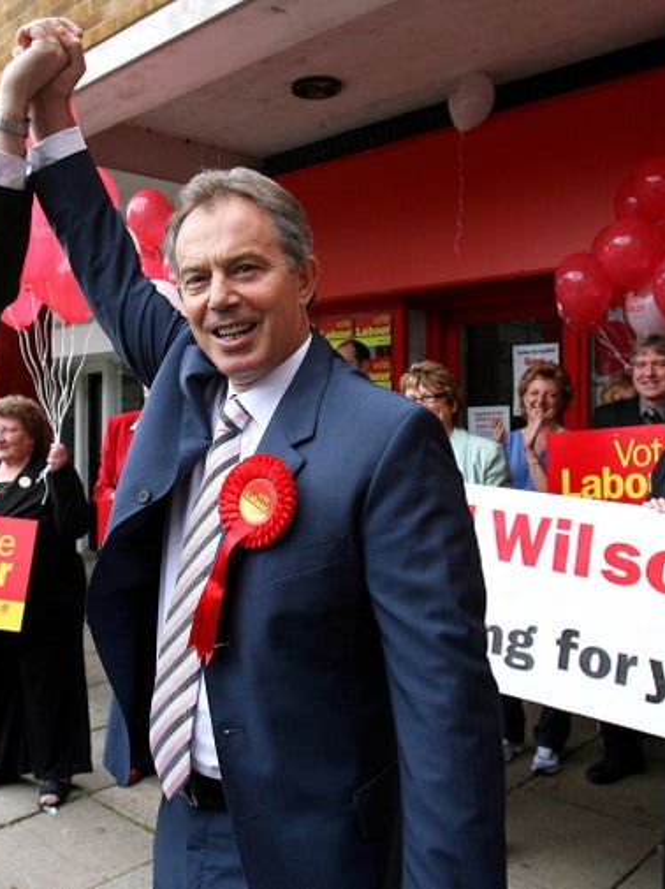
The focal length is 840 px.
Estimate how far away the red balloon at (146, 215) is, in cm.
541.8
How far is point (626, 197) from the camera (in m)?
4.973
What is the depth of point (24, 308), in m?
5.691
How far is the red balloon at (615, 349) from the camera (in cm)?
564.1
